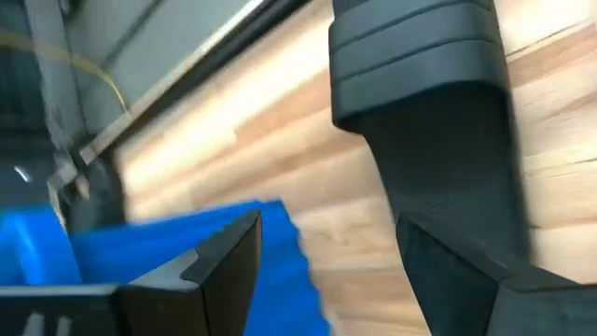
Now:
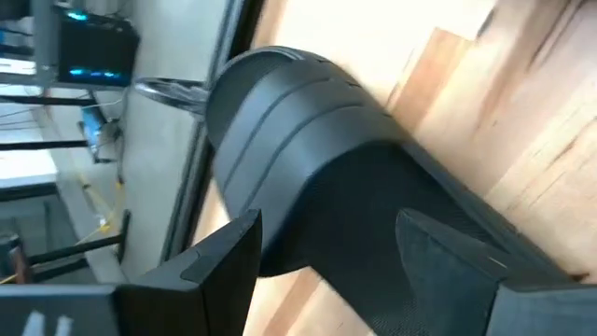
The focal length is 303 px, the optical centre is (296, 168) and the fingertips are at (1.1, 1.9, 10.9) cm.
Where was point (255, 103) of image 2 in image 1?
out of view
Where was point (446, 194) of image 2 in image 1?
[508, 145]
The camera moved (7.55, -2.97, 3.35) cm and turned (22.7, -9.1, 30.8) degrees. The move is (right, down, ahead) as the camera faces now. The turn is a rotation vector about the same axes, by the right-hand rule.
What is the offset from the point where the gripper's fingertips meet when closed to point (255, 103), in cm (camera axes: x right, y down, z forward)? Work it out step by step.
Same point in image 1: out of view, so can't triangulate
Depth by eye ~ 14.2 cm
Right of the camera = (x - centre x) * depth / focal length = (255 - 296) * 14.2 / 303 = -1.9 cm
Down from the camera = (y - centre y) * depth / focal length = (103 - 168) * 14.2 / 303 = -3.0 cm
From the fingertips = (right, down, depth) - fingertips = (-1.9, -3.0, 14.2) - (1.1, 1.9, 10.9) = (-3.0, -4.9, 3.3) cm
Would the fingertips close on that exact spot? no
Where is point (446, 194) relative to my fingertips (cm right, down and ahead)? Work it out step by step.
Same point in image 1: (508, 145)
Lens distortion: small
With the camera's turn undone = (508, 145) rotated by (-22.7, 9.1, -30.8) degrees = (564, 134)
Disparity in x = 564 - 446 = 118 px
Pixels from centre = 564 - 296 = 268 px
Depth = (focal length * move right - pixels from centre * move ahead) / disparity = (303 * 7.55 - 268 * 3.35) / 118 = (2287.65 - 897.8) / 118 = 1389.85 / 118 = 11.8 cm
Right of the camera = (x - centre x) * depth / focal length = (446 - 296) * 11.8 / 303 = 5.8 cm
Down from the camera = (y - centre y) * depth / focal length = (194 - 168) * 11.8 / 303 = 1.0 cm
From the fingertips = (right, down, depth) - fingertips = (5.8, 1.0, 11.8) - (1.1, 1.9, 10.9) = (4.7, -0.9, 0.9) cm
Would the fingertips close on that exact spot? maybe
